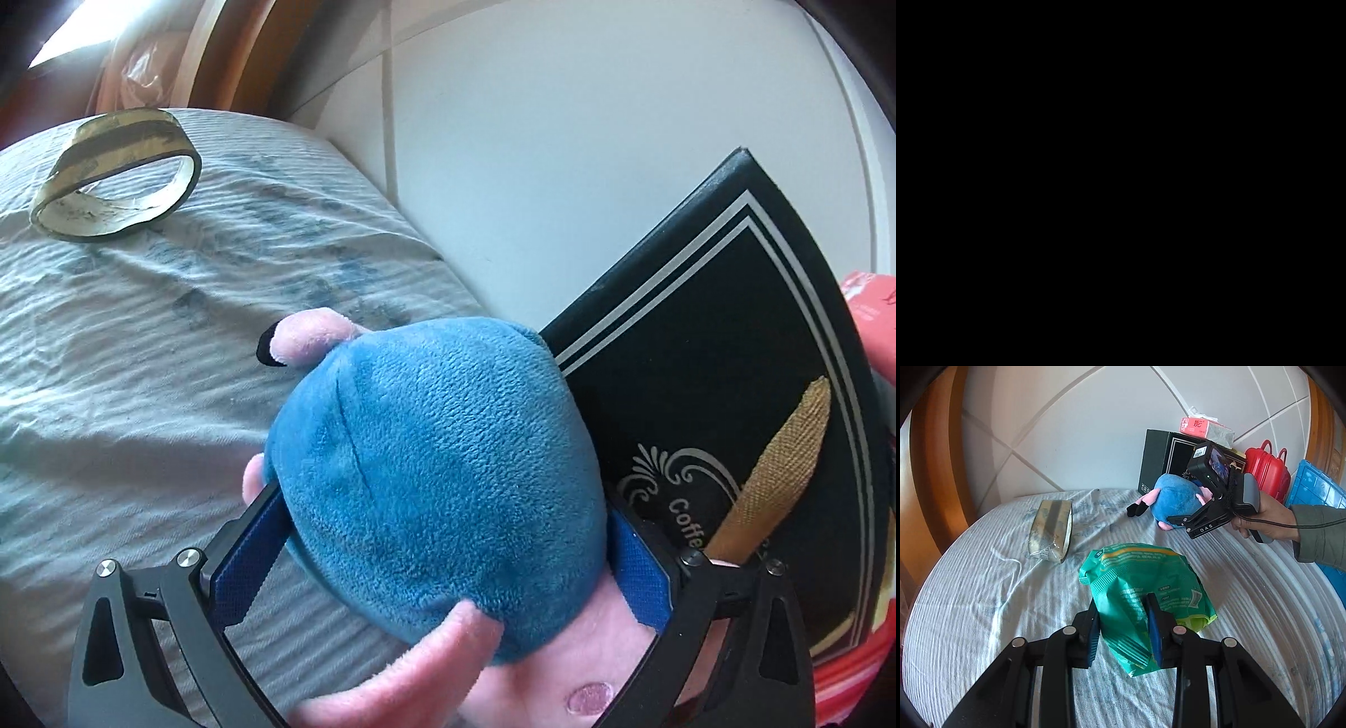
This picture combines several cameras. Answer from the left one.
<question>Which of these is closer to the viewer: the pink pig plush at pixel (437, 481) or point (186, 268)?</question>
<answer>the pink pig plush at pixel (437, 481)</answer>
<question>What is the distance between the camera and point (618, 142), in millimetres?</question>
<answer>168 millimetres</answer>
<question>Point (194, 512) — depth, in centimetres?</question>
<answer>9.8 centimetres</answer>
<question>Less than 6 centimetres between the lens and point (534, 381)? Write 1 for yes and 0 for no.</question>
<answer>0</answer>
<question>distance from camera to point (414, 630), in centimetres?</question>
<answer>7.0 centimetres</answer>
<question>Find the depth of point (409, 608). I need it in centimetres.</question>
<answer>6.8 centimetres</answer>
